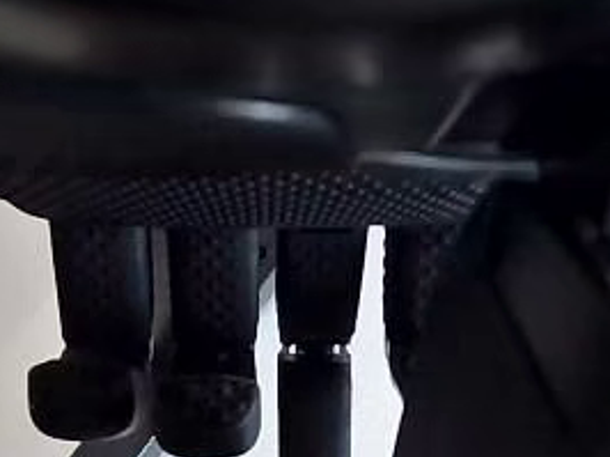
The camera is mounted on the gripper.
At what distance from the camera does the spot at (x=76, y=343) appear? approx. 117 millimeters
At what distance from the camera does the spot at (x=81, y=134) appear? approx. 60 millimeters
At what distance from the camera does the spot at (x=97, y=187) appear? approx. 71 millimeters
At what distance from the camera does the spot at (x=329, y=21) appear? approx. 49 millimeters
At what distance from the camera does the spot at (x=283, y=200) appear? approx. 70 millimeters
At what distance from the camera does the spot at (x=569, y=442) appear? approx. 44 millimeters
